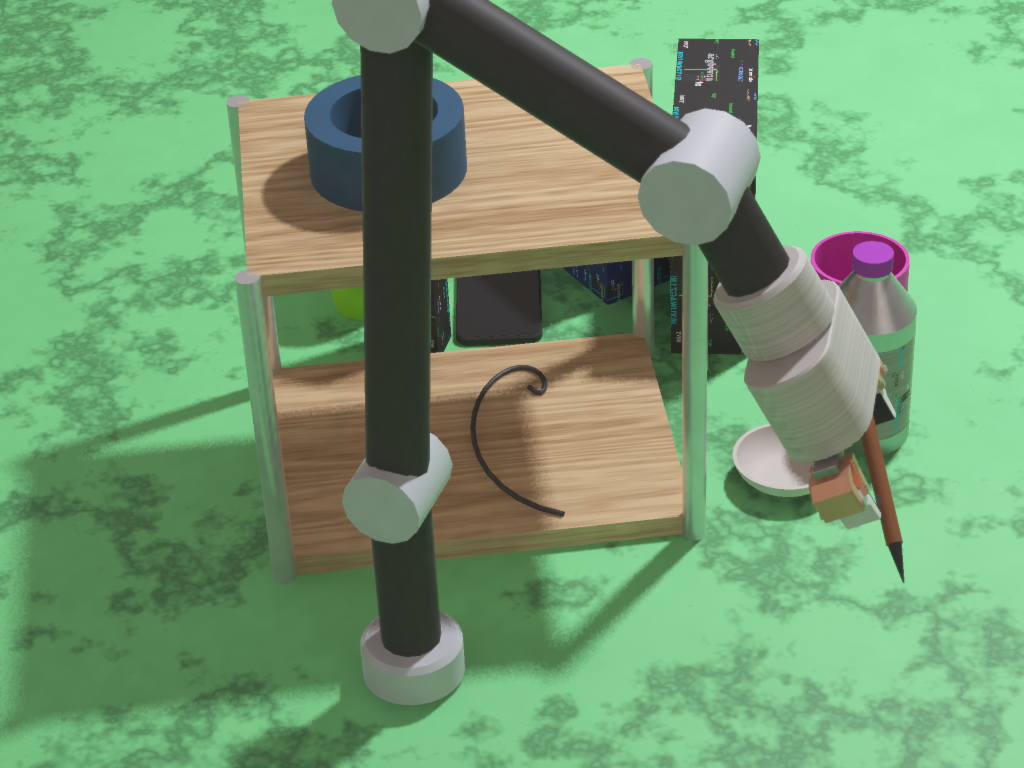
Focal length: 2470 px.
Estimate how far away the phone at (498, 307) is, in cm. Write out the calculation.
Actual size: about 7.1 cm
Edge pixels: (456, 309), (541, 306)
Apparent size = sqrt((541 - 456)^2 + (309 - 306)^2) = 85 px
Depth = focal length * actual size / apparent size = 2470 * 7.1 / 85 = 206.3 cm
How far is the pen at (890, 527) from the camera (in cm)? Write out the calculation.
Actual size: about 9.5 cm
Edge pixels: (867, 429), (903, 582)
Apparent size = sqrt((903 - 867)^2 + (582 - 429)^2) = 157 px
Depth = focal length * actual size / apparent size = 2470 * 9.5 / 157 = 149.5 cm
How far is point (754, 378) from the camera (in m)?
1.408
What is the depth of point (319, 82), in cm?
239.2
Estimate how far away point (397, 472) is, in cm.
158.7
